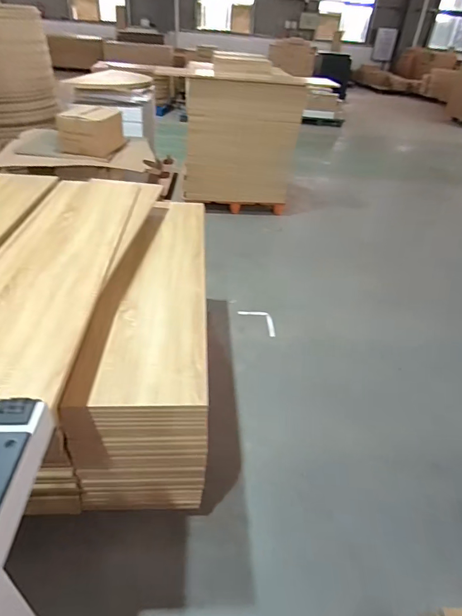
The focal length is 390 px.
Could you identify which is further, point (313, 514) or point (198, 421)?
point (313, 514)

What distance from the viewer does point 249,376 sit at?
1.78 metres

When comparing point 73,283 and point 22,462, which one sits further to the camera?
point 73,283

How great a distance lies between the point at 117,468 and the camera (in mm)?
1071

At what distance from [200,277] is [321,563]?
3.407 ft

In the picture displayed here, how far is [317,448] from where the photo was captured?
4.544ft

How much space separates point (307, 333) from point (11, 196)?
4.992 feet

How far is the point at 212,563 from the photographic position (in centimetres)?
118.1

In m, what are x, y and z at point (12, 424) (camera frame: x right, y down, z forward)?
(-0.313, 0.167, 0.552)

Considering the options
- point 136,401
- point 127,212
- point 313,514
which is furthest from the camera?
point 127,212

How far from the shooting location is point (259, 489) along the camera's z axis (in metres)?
1.38

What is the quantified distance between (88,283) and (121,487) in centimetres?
61.4

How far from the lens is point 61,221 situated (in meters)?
1.46

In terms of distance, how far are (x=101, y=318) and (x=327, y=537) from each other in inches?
39.81

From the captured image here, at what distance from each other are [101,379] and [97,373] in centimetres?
2.8

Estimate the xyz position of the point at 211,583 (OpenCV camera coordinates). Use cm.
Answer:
(-5.9, 82.4, 115.1)

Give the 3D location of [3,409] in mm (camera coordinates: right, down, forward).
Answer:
(-338, 151, 571)

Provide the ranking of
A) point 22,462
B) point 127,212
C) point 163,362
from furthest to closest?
point 127,212 > point 163,362 > point 22,462

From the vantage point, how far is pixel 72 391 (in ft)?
3.21

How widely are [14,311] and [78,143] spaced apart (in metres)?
1.68

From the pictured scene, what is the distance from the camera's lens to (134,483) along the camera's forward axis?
1.13 meters

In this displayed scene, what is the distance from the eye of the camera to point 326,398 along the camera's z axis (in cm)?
149.9

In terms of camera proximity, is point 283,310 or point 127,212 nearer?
point 127,212
